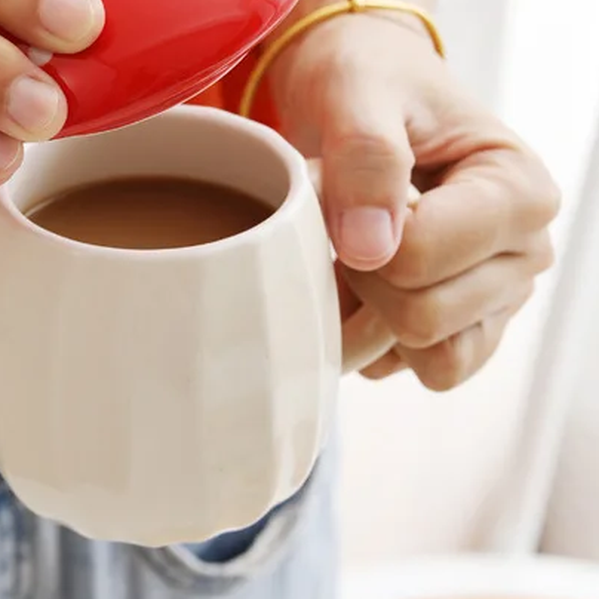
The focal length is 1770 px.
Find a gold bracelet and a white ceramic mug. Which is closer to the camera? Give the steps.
Gold bracelet: pixel (322, 17), depth ≈ 53.0 cm
White ceramic mug: pixel (157, 340), depth ≈ 39.0 cm
Compare the depths: 39.0 < 53.0
Closer: white ceramic mug
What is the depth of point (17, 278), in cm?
40.0
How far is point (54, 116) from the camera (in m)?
0.377
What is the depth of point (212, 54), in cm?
39.0
